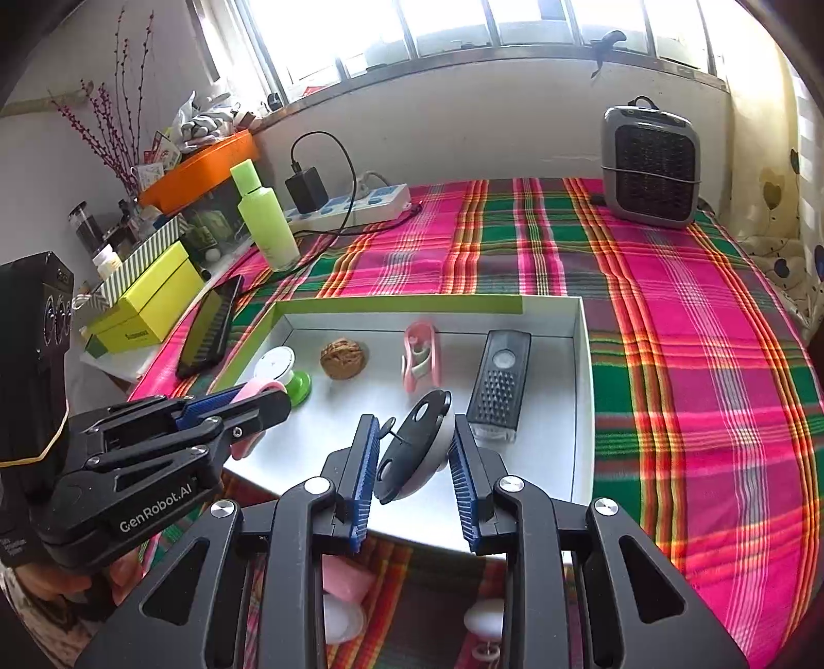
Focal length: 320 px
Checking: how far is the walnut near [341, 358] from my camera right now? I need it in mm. 210 millimeters
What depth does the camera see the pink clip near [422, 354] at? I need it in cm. 19.9 centimeters
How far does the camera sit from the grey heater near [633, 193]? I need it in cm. 24.2 centimeters
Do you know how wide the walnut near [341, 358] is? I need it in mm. 30 millimeters
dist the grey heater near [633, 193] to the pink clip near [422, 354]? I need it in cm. 28.4 centimeters
